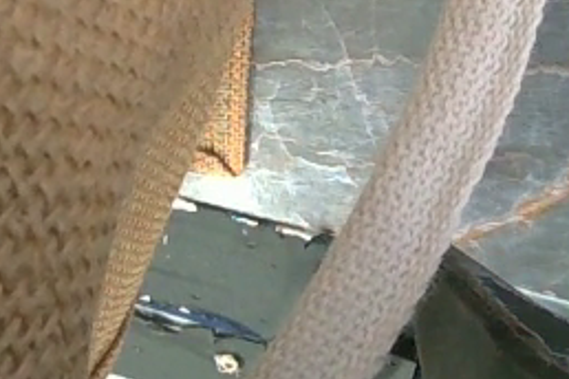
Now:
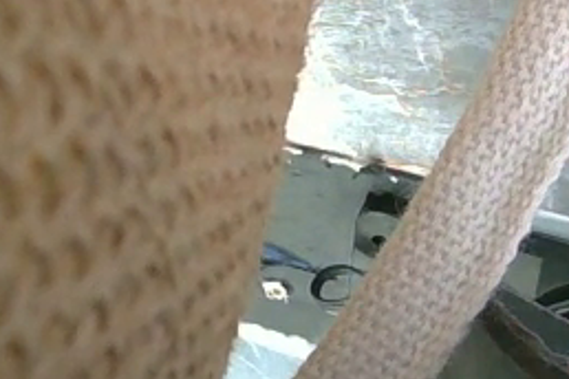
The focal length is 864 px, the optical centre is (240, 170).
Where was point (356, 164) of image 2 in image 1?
[307, 234]
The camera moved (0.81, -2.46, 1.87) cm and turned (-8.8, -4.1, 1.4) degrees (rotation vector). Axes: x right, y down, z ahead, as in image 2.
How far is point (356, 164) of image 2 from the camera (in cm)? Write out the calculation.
Match in image 1: (307, 234)
Lens distortion: small
Without the rotation = (307, 234) rotated by (8.8, 4.1, -1.4) degrees = (370, 99)
Parallax in y = 99 - 164 = -65 px
Pixels from centre = 99 - 170 = -71 px
Depth = (focal length * move down - pixels from centre * move ahead) / parallax = (864 * (-2.46) - (-71) * 1.87) / (-65) = (-2125.44 - (-132.77)) / (-65) = -1992.67 / (-65) = 30.7 cm
